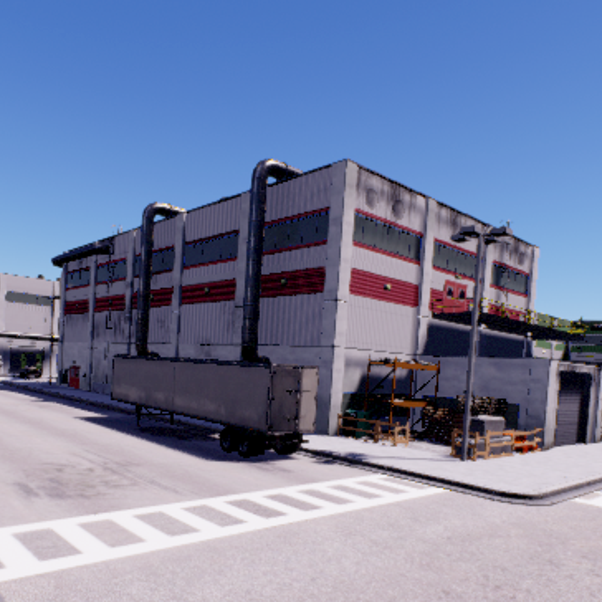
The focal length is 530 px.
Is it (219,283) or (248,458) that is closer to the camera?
(248,458)

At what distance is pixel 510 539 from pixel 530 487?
629 cm

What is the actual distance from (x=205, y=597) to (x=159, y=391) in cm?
2009

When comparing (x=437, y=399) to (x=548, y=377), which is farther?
(x=437, y=399)

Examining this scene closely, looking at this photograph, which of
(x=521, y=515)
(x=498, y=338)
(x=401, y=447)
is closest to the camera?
(x=521, y=515)

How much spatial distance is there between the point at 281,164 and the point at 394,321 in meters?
11.8

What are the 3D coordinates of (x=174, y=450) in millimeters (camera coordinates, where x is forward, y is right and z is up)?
(21653, -5466, -6457)

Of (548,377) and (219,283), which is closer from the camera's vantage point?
(548,377)

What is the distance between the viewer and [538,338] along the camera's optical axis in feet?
162

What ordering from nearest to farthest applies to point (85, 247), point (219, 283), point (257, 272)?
1. point (257, 272)
2. point (219, 283)
3. point (85, 247)

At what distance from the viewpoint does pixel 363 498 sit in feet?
51.5

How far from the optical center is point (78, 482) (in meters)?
14.9

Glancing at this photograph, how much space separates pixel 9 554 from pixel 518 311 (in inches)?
1707

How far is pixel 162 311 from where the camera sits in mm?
42538

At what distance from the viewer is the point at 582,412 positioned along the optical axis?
33818mm

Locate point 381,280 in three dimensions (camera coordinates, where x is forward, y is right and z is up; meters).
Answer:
(32.49, 4.62, 0.99)

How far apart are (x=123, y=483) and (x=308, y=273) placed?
1863 cm

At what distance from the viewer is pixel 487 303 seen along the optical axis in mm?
41226

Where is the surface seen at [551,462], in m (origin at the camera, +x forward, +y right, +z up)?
(24.59, 11.49, -7.56)

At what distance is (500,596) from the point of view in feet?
30.0

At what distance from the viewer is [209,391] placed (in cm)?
2371

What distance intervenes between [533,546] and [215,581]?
7.94m

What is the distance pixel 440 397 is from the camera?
109 ft
